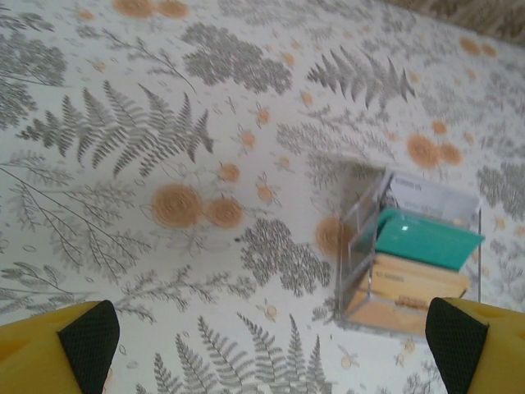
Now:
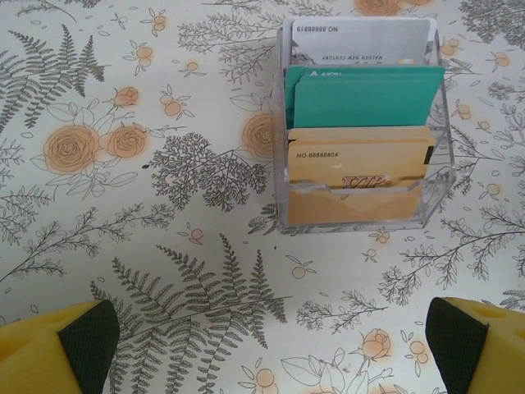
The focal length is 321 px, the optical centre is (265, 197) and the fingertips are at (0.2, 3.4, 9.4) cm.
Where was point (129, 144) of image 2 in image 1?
[226, 216]
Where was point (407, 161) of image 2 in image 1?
[446, 296]
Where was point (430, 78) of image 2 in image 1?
[472, 240]
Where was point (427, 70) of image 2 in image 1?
[472, 235]
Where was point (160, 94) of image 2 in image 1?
[256, 179]
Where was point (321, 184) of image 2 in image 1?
[387, 298]
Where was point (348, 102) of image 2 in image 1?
[416, 241]
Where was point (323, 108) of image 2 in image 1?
[399, 241]
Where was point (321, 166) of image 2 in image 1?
[390, 285]
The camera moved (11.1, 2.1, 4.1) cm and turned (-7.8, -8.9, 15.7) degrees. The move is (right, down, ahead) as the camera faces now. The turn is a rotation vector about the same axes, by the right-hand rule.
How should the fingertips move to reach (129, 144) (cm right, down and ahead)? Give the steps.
In image 1: (226, 216)
Lens distortion: small
With the camera's turn undone = (226, 216) rotated by (7.8, 8.9, -15.7) degrees = (276, 176)
Parallax in x = 276 - 129 = 147 px
Pixels from centre = 276 - 265 = 11 px
Depth = (focal length * move right - pixels from centre * move ahead) / parallax = (321 * 11.1 - 11 * 4.1) / 147 = (3563.1 - 45.1) / 147 = 3518 / 147 = 23.9 cm
Right of the camera = (x - centre x) * depth / focal length = (129 - 265) * 23.9 / 321 = -10.1 cm
Down from the camera = (y - centre y) * depth / focal length = (144 - 197) * 23.9 / 321 = -3.9 cm
From the fingertips = (right, down, depth) - fingertips = (-10.1, -3.9, 23.9) - (0.2, 3.4, 9.4) = (-10.3, -7.3, 14.5) cm
Would the fingertips close on that exact spot? no
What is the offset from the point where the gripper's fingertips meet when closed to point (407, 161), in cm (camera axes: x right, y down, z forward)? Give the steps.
In image 1: (446, 296)
Lens distortion: small
With the camera's turn undone = (446, 296) rotated by (7.8, 8.9, -15.7) degrees = (530, 195)
Parallax in x = 530 - 407 = 123 px
Pixels from centre = 530 - 265 = 265 px
Depth = (focal length * move right - pixels from centre * move ahead) / parallax = (321 * 11.1 - 265 * 4.1) / 123 = (3563.1 - 1086.5) / 123 = 2476.6 / 123 = 20.1 cm
Right of the camera = (x - centre x) * depth / focal length = (407 - 265) * 20.1 / 321 = 8.9 cm
Down from the camera = (y - centre y) * depth / focal length = (161 - 197) * 20.1 / 321 = -2.3 cm
From the fingertips = (right, down, depth) - fingertips = (8.9, -2.3, 20.1) - (0.2, 3.4, 9.4) = (8.7, -5.7, 10.7) cm
Would the fingertips close on that exact spot? no
